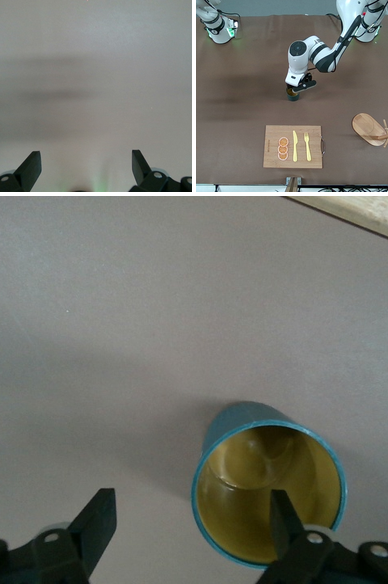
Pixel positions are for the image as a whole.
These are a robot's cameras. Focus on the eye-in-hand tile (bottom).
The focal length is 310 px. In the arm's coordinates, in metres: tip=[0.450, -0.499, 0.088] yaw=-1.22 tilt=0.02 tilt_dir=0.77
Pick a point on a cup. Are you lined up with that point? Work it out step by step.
Cup: pixel (270, 467)
Spot straight below the gripper: (192, 510)
Error right in the image ≈ 0.058 m
Error up in the image ≈ -0.006 m, after correcting for the viewing angle (in raw pixels, the point is above the landing spot)
Image right, in the arm's axes = (cos(yaw), sin(yaw)) = (cos(-1.22), sin(-1.22)) = (0.344, -0.939)
Image up, in the arm's axes = (-sin(yaw), cos(yaw)) = (0.939, 0.344)
Move = error right · image right + error up · image up = 0.058 · (0.344, -0.939) + (-0.006) · (0.939, 0.344) = (0.014, -0.057) m
Target = tip + move = (0.450, -0.499) + (0.014, -0.057) = (0.464, -0.556) m
Distance to move = √(0.014² + (-0.057)²) = 0.059 m
Lined up (within 0.02 m)? 0.059 ≥ 0.02, so no
